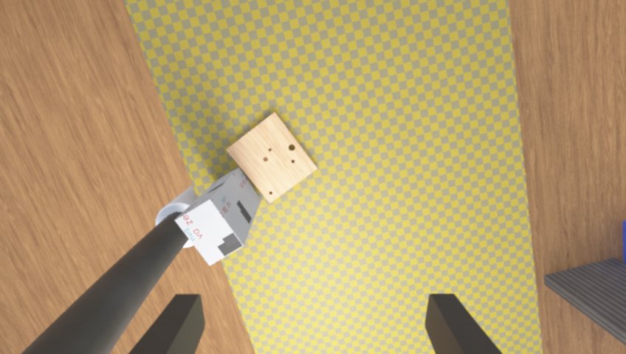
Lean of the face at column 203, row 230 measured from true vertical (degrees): 90
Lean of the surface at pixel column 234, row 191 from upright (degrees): 0
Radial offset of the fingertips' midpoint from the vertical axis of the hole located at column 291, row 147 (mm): 29
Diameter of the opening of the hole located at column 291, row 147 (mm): 12
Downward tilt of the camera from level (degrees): 76
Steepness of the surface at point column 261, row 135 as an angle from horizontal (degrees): 0
